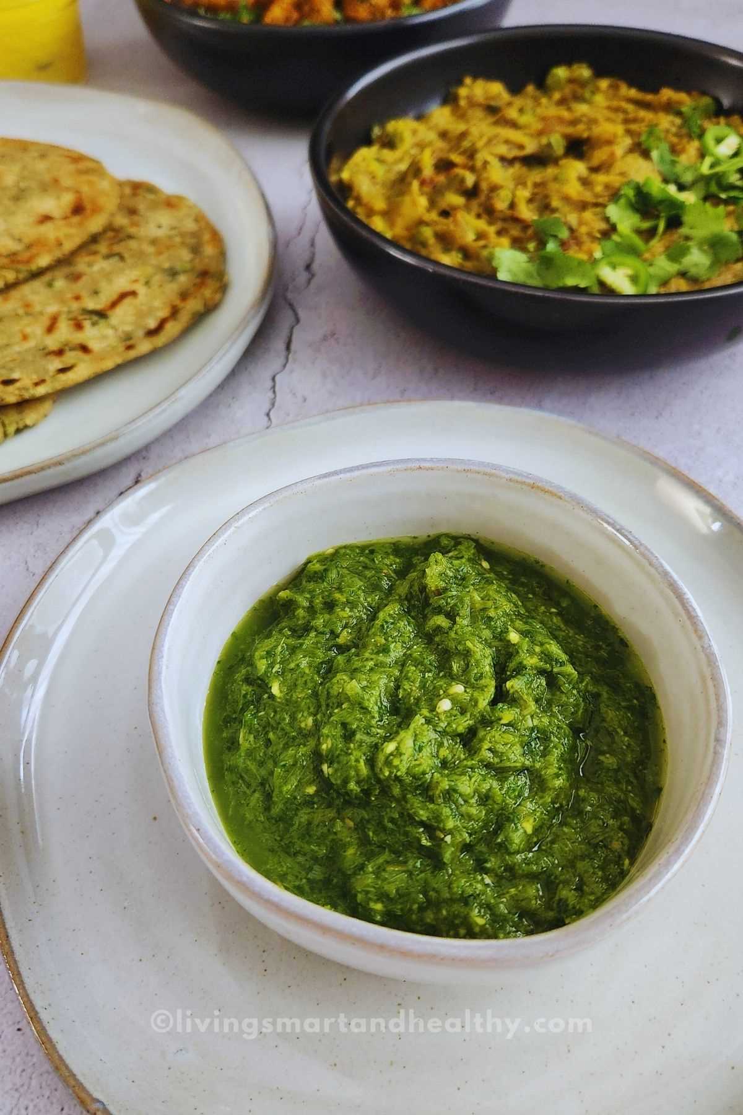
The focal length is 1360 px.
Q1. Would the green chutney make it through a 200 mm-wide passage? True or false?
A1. True

